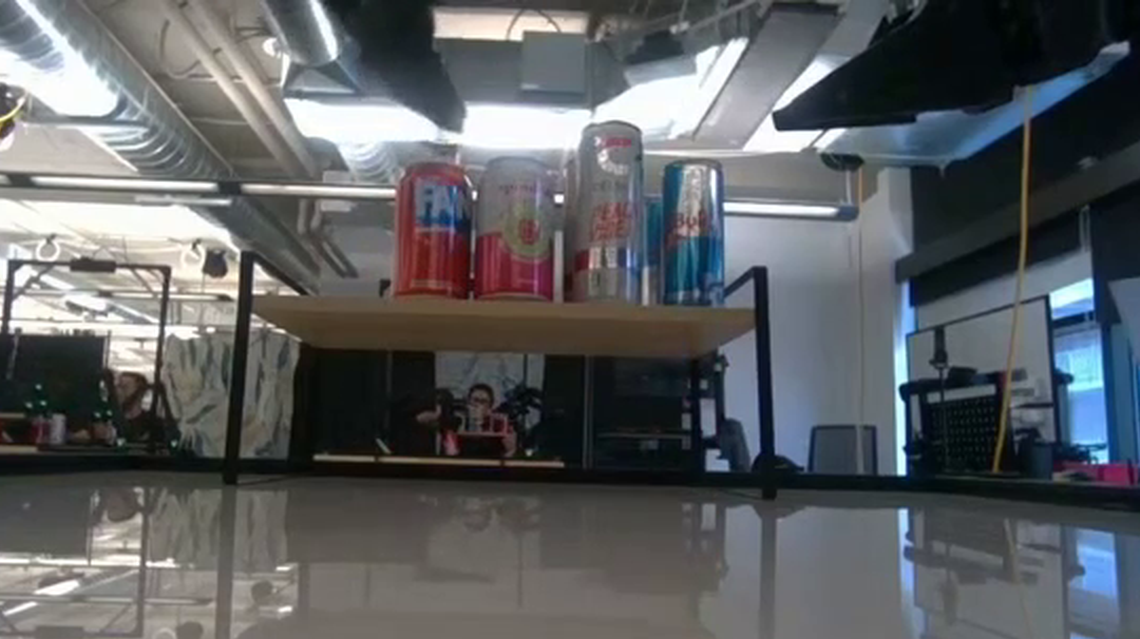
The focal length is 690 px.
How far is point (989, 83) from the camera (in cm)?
27.2
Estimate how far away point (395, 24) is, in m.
0.50
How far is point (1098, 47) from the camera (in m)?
0.24
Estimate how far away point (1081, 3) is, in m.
0.24
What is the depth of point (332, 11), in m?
0.55
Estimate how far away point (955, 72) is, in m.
0.29
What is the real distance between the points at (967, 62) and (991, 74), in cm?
1.3
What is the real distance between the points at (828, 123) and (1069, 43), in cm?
14.3
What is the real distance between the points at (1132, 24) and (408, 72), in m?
0.43
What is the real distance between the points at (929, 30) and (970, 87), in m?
0.03
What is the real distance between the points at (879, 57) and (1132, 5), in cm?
10.5
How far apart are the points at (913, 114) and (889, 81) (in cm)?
9.7
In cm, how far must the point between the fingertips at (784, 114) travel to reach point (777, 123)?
3.5
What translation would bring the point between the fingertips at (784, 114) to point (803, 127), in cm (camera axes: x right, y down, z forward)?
2.2, -0.4, 3.0
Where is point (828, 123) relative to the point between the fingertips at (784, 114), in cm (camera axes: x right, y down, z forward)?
3.5, -0.6, 2.7
